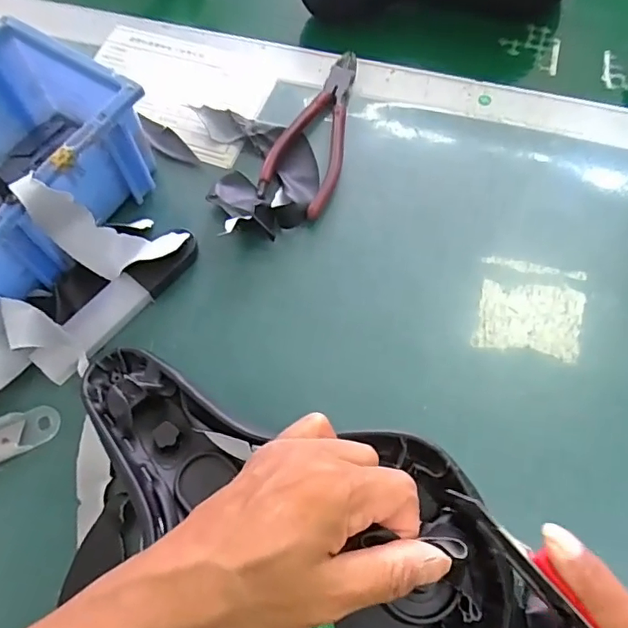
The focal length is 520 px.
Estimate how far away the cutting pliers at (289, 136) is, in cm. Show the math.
Opposite edges: (352, 52), (308, 220)
True size parallel to the image plane ≈ 13.3 cm
Size in pixels = √((352 - 308)² + (220 - 52)²) = 174 px
Distance from the camera = focal length · true size / size in pixels = 520 · 13.3 / 174 = 39.7 cm
